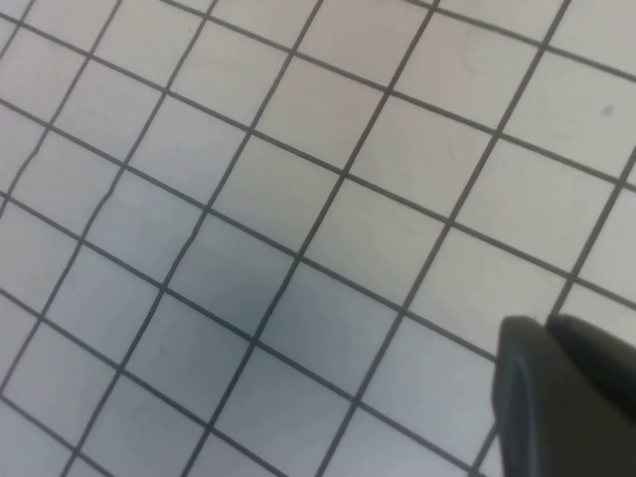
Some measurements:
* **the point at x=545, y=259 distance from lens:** 226 millimetres.
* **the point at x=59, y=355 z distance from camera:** 274 millimetres.
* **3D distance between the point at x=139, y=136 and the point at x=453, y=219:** 149 millimetres.
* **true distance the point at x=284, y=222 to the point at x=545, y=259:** 104 millimetres.
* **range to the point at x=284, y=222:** 255 millimetres.
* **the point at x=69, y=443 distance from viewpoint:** 265 millimetres.
